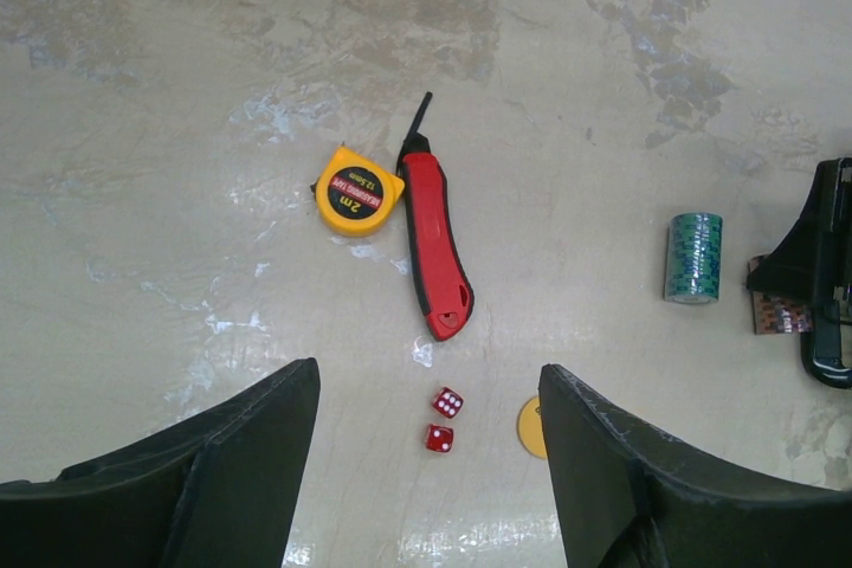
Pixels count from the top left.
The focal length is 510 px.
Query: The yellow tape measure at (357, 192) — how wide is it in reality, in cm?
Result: 5.7 cm.
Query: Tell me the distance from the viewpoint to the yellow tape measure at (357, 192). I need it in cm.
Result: 37.1 cm.
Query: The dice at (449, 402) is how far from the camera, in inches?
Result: 14.5 in.
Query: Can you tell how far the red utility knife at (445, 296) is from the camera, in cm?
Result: 37.2 cm.
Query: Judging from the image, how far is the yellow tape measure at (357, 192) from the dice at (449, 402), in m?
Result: 0.166 m.
